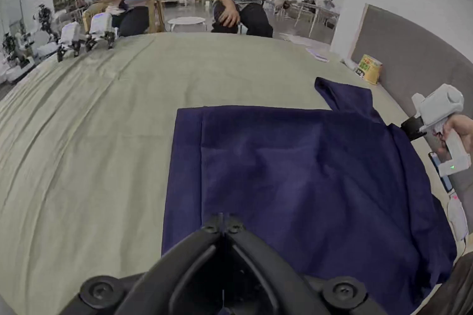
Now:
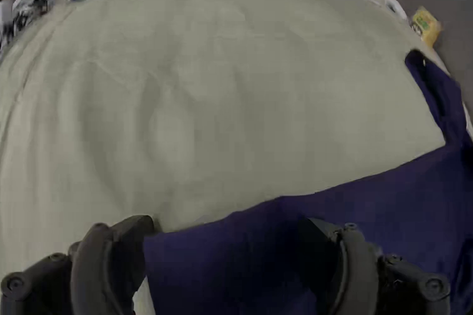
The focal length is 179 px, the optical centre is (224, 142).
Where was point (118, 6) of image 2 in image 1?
[175, 63]
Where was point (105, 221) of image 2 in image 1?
[172, 117]
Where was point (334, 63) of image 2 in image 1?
[262, 90]
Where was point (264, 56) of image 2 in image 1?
[232, 87]
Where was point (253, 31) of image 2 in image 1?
[230, 80]
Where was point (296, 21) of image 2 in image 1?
[251, 77]
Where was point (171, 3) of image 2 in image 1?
[199, 67]
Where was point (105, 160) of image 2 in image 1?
[175, 105]
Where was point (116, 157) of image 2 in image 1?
[180, 105]
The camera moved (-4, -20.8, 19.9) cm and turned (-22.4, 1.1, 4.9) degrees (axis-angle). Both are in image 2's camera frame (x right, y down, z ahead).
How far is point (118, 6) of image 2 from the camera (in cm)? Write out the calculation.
Same point in image 1: (175, 63)
Lens distortion: too large to triangulate
Estimated depth ≈ 16.9 cm
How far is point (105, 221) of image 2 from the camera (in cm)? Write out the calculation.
Same point in image 1: (172, 117)
Lens distortion: too large to triangulate
Estimated depth ≈ 8.7 cm
